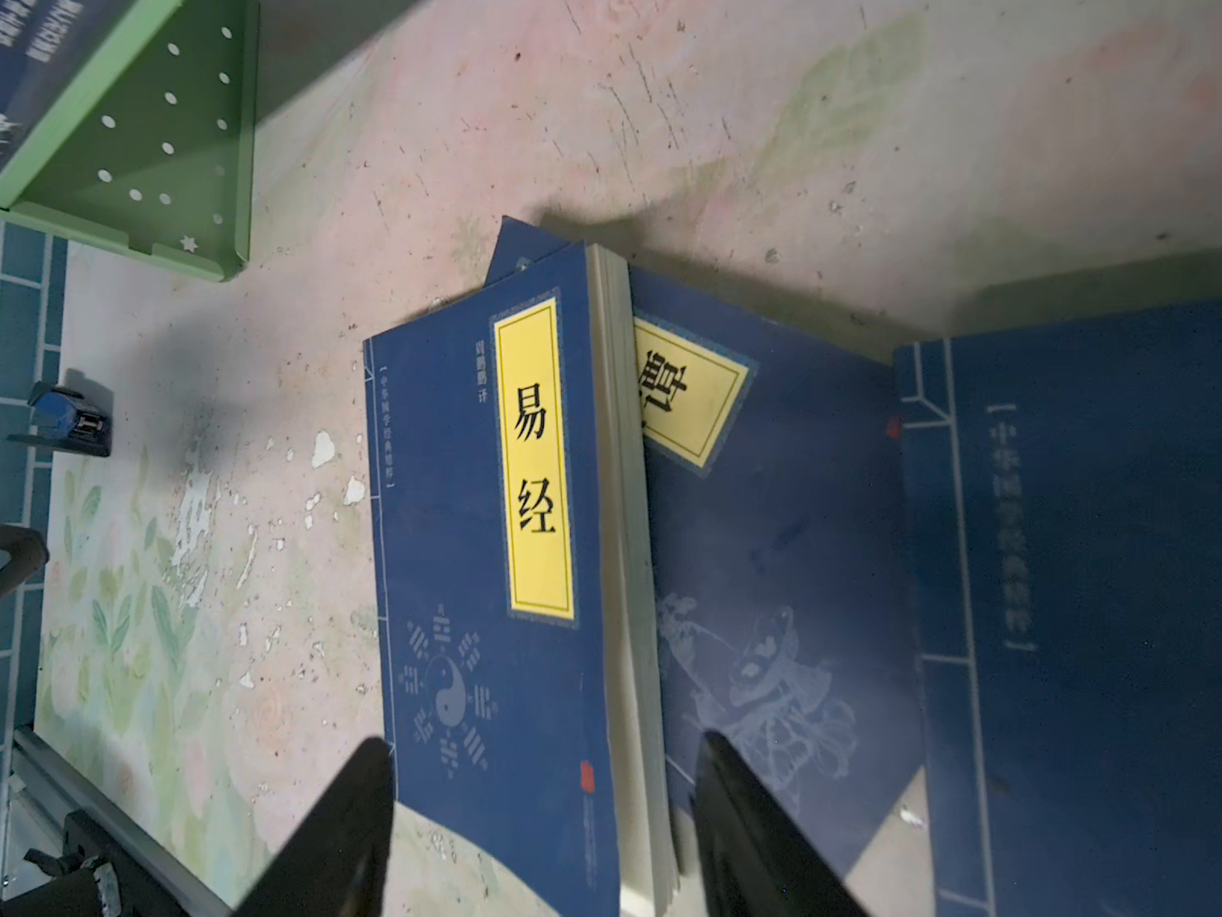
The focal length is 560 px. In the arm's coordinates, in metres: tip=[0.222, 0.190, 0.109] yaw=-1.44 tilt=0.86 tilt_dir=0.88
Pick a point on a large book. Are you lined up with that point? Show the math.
Large book: pixel (522, 719)
Going straight down, the gripper lands at: (712, 661)
Gap right in the picture ≈ -0.061 m
Gap up in the picture ≈ -0.023 m
Picture right, in the arm's axes = (cos(yaw), sin(yaw)) = (cos(-1.44), sin(-1.44)) = (0.130, -0.991)
Picture up, in the arm's axes = (-sin(yaw), cos(yaw)) = (0.991, 0.130)
Move = gap right × picture right + gap up × picture up = -0.061 × (0.130, -0.991) + (-0.023) × (0.991, 0.130) = (-0.031, 0.057) m
New position = tip + move = (0.222, 0.190) + (-0.031, 0.057) = (0.191, 0.247) m
Length of the move = √((-0.031)² + 0.057²) = 0.065 m
Lined up (within 0.02 m)? 0.065 ≥ 0.02, so no
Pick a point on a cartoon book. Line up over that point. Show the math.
Cartoon book: pixel (786, 654)
Going straight down, the gripper lands at: (712, 661)
Gap right in the picture ≈ 0.020 m
Gap up in the picture ≈ 0.004 m
Picture right, in the arm's axes = (cos(yaw), sin(yaw)) = (cos(-1.44), sin(-1.44)) = (0.130, -0.991)
Picture up, in the arm's axes = (-sin(yaw), cos(yaw)) = (0.991, 0.130)
Move = gap right × picture right + gap up × picture up = 0.020 × (0.130, -0.991) + 0.004 × (0.991, 0.130) = (0.007, -0.019) m
New position = tip + move = (0.222, 0.190) + (0.007, -0.019) = (0.229, 0.171) m
Length of the move = √(0.007² + (-0.019)²) = 0.02025 m
Lined up before moving (within 0.02 m)? 0.02025 ≥ 0.02, so no
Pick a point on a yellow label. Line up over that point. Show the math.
Yellow label: pixel (522, 333)
Going straight down, the gripper lands at: (712, 661)
Gap right in the picture ≈ -0.050 m
Gap up in the picture ≈ 0.095 m
Picture right, in the arm's axes = (cos(yaw), sin(yaw)) = (cos(-1.44), sin(-1.44)) = (0.130, -0.991)
Picture up, in the arm's axes = (-sin(yaw), cos(yaw)) = (0.991, 0.130)
Move = gap right × picture right + gap up × picture up = -0.050 × (0.130, -0.991) + 0.095 × (0.991, 0.130) = (0.088, 0.062) m
New position = tip + move = (0.222, 0.190) + (0.088, 0.062) = (0.310, 0.252) m
Length of the move = √(0.088² + 0.062²) = 0.108 m
Lined up before moving (within 0.02 m)? 0.108 ≥ 0.02, so no
